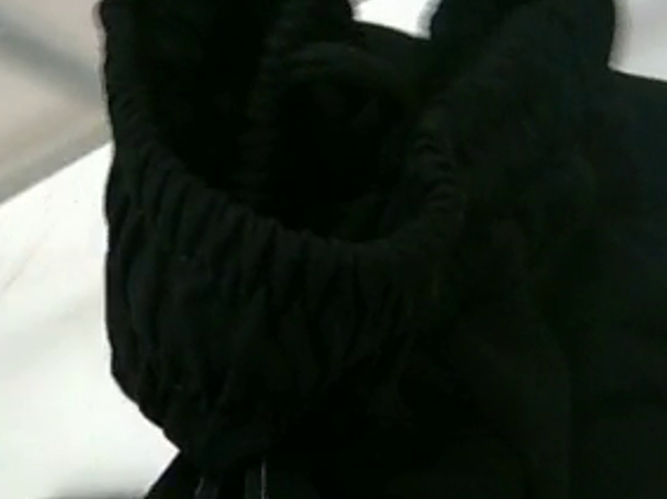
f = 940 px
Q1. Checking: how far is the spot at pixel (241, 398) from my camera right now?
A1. ~11.7 cm.

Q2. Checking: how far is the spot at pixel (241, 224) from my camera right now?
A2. ~11.3 cm.

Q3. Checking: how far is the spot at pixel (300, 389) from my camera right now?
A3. ~11.8 cm.

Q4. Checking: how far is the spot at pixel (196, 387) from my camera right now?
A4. ~11.8 cm.

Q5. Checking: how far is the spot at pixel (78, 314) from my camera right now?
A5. ~75.5 cm.

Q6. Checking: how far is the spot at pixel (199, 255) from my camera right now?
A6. ~11.3 cm.

